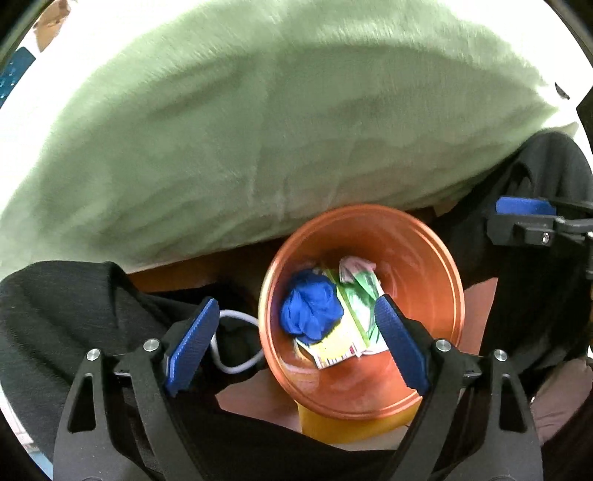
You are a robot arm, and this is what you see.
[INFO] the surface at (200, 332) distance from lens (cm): 9.1
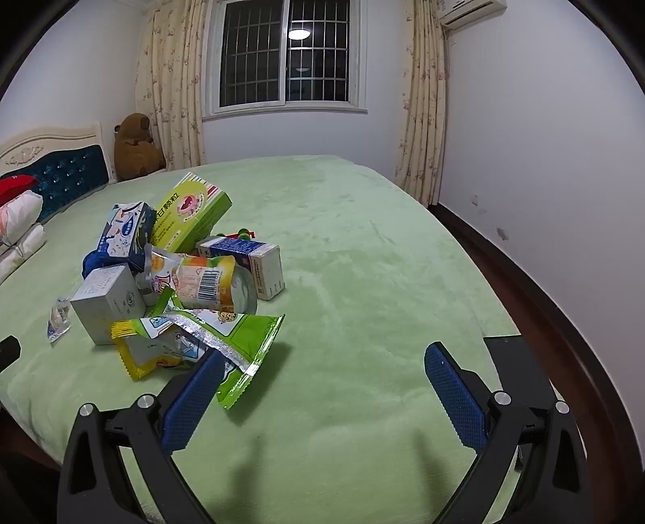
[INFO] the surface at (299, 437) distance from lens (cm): 13.9
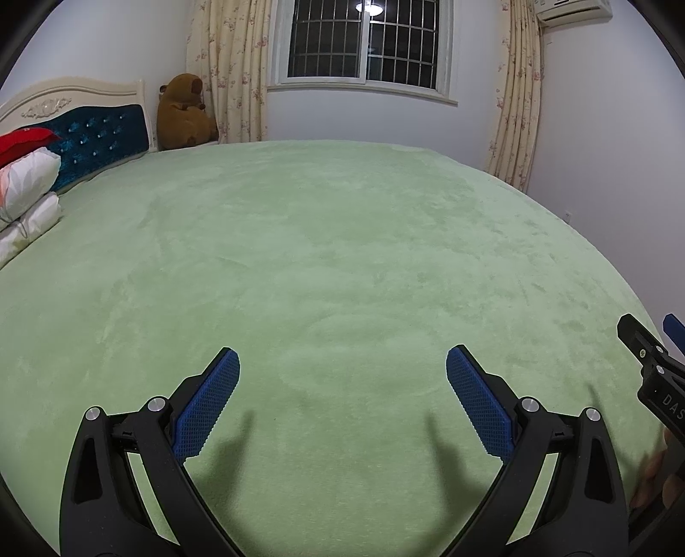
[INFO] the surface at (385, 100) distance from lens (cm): 177.7
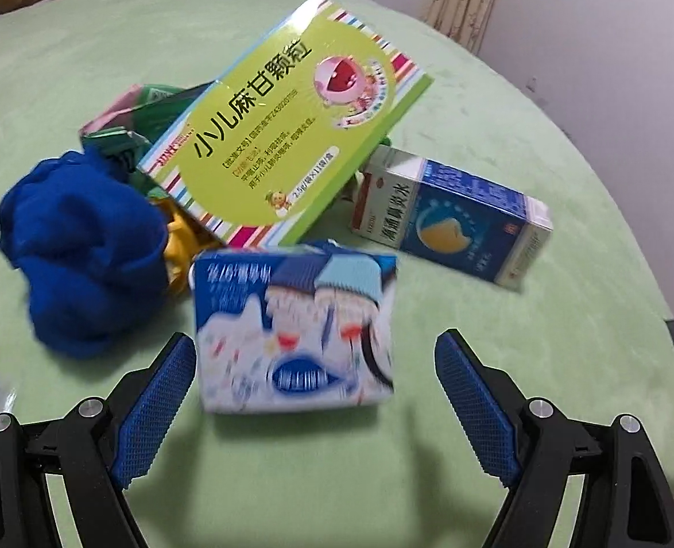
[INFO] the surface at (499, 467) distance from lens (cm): 7.2
